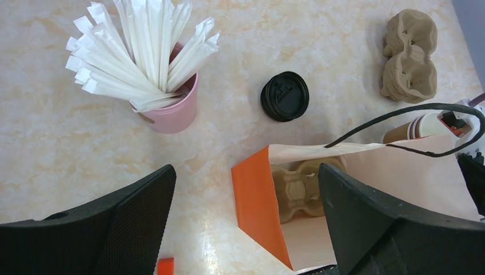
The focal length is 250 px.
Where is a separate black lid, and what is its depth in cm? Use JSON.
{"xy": [285, 95], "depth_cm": 48.8}
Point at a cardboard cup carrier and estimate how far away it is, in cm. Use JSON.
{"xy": [298, 189], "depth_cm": 45.4}
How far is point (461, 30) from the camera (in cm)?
68.9
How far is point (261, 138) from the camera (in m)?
0.506
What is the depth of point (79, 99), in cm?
44.7
